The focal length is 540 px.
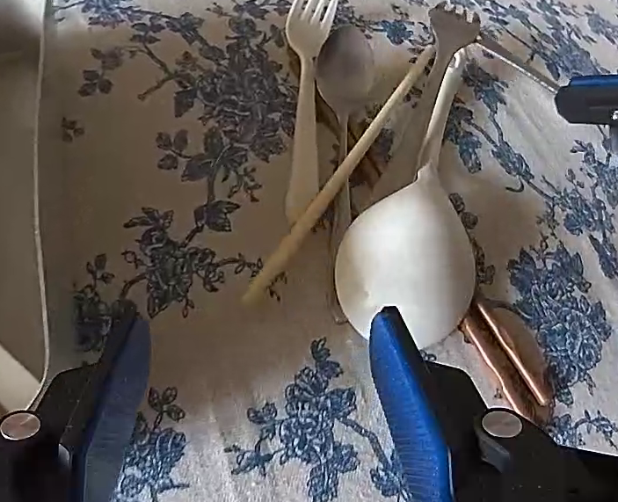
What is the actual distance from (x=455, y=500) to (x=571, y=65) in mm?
330

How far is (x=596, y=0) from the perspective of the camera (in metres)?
0.385

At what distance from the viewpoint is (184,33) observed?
264 millimetres

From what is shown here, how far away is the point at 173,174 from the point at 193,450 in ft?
0.368

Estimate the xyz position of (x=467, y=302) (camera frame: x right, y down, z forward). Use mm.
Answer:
(60, 21, 200)

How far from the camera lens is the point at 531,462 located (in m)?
0.072

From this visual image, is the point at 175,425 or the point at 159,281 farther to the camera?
the point at 159,281

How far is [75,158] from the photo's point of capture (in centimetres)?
21.2

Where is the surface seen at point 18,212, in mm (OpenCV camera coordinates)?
(-115, -13, 193)

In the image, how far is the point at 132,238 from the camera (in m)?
0.199

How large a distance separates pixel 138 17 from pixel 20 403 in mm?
215

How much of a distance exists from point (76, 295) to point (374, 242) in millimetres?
110

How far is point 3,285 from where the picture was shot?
17.7 cm

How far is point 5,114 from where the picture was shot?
0.704 feet

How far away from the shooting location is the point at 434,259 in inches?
7.49

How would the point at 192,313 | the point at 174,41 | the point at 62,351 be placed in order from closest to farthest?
the point at 62,351 < the point at 192,313 < the point at 174,41

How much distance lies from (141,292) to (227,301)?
0.031m

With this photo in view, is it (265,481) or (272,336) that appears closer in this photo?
(265,481)

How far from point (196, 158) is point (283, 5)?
0.128 metres

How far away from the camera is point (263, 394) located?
17.8 cm

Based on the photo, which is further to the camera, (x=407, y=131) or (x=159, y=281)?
(x=407, y=131)

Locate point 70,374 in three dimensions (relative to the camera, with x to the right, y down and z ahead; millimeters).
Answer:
(-43, 24, 90)

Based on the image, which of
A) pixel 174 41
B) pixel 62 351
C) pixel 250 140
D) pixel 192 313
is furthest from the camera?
pixel 174 41
